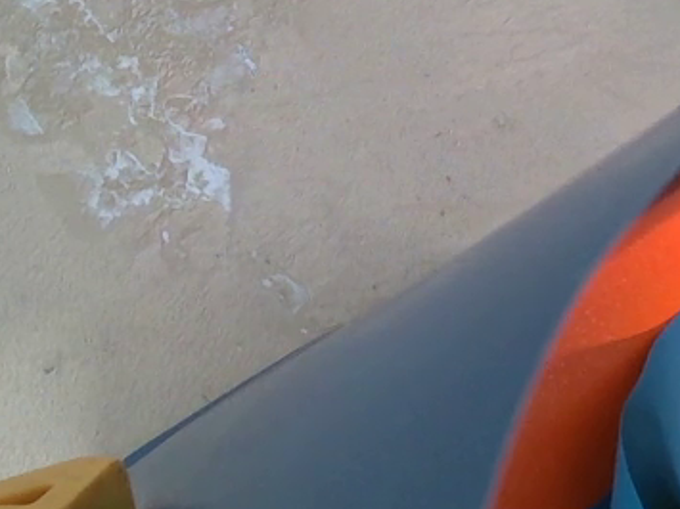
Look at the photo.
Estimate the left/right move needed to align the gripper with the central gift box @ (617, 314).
Right by 28 mm
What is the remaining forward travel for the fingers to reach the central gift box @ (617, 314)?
~13 mm
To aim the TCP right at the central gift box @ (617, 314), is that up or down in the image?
Up
